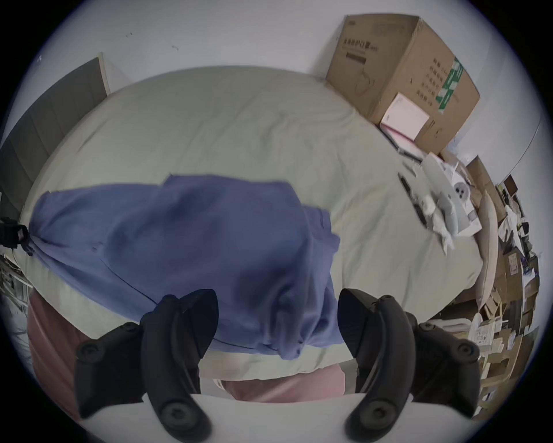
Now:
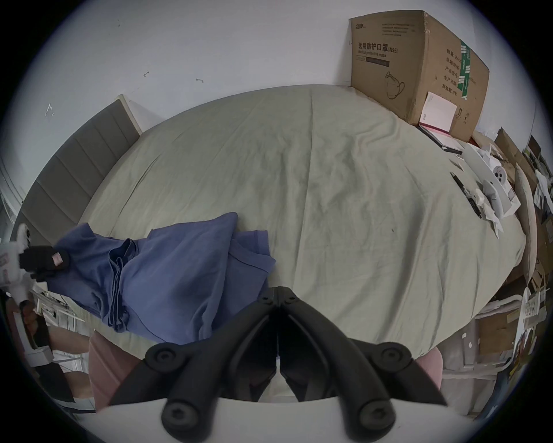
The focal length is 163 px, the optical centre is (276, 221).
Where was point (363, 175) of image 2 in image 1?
[275, 150]
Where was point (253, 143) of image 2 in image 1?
[186, 111]
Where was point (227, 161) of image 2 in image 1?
[154, 126]
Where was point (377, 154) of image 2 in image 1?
[306, 135]
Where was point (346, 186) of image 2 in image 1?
[248, 158]
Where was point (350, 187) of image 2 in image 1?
[252, 160]
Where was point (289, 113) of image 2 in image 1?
[237, 88]
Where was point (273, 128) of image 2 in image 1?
[212, 99]
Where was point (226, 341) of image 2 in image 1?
on the gripper
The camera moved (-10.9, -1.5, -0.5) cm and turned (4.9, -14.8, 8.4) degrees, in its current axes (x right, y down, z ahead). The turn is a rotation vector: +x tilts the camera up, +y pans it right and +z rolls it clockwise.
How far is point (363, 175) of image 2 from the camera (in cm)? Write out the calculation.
In image 1: (275, 150)
Lens distortion: too large to triangulate
Depth by eye ~ 26.3 cm
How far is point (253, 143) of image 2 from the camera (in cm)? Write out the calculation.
In image 1: (186, 111)
Lens distortion: too large to triangulate
Depth by eye ~ 36.3 cm
